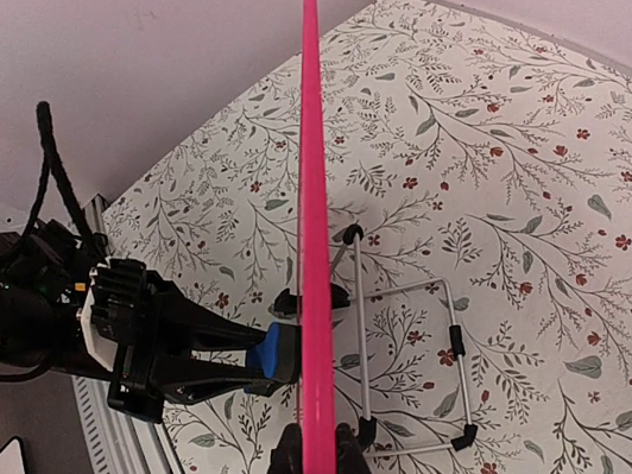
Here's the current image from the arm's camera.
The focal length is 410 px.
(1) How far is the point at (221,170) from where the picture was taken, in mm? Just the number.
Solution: 581
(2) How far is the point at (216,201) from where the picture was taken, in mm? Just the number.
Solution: 549
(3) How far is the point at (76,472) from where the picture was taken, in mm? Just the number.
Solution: 390
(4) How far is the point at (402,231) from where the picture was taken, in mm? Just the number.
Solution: 408
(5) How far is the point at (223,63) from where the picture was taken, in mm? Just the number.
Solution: 695
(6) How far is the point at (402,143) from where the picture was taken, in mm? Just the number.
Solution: 473
